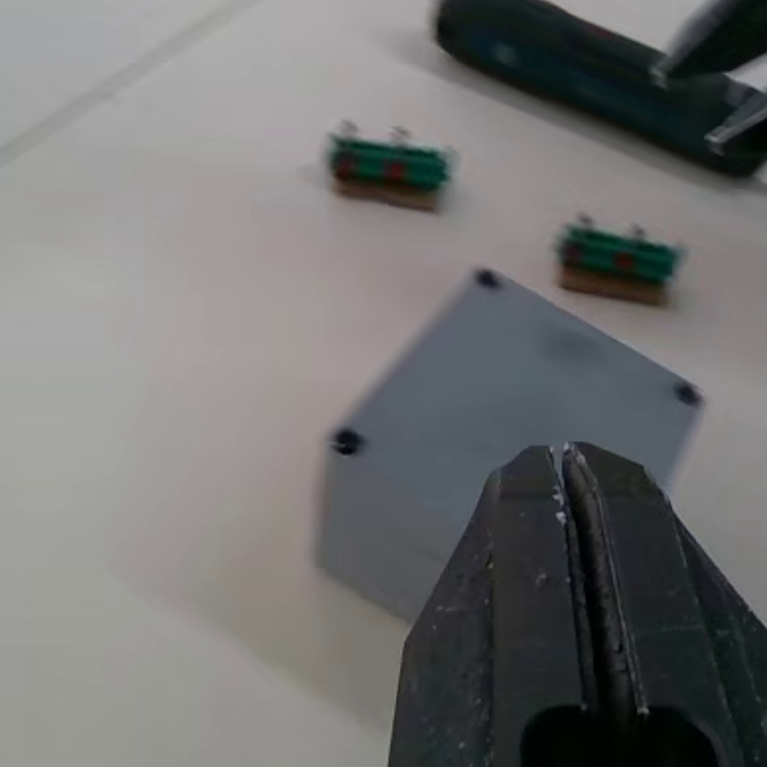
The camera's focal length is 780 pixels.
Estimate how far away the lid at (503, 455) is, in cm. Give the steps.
Physical size ≈ 9.2 cm
Edges: (373, 602), (611, 336)
Apparent size = √((611 − 373)² + (602 − 336)²) = 357 px
Distance from the camera = focal length × physical size / apparent size = 780 × 9.2 / 357 = 20.1 cm
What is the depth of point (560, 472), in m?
0.085
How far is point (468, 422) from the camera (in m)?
0.177
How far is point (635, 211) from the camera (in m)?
0.328
